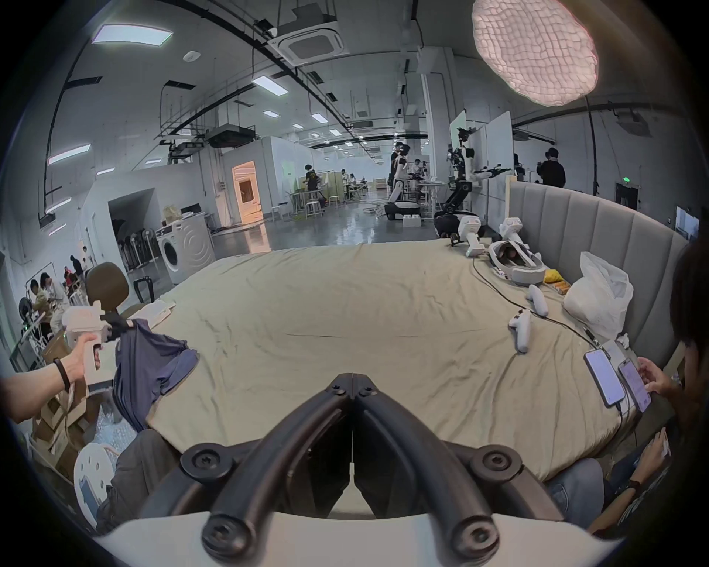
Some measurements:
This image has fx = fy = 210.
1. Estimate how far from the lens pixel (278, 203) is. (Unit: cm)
650.1 cm from the camera.
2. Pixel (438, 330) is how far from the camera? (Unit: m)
The camera is 0.479 m from pixel (438, 330).
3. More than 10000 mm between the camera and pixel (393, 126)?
No.
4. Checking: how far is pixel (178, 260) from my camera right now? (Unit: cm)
The depth is 210.4 cm.
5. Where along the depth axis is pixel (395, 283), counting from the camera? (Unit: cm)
Depth: 71.8 cm.
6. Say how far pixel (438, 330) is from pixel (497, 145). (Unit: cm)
They're about 315.6 cm apart.
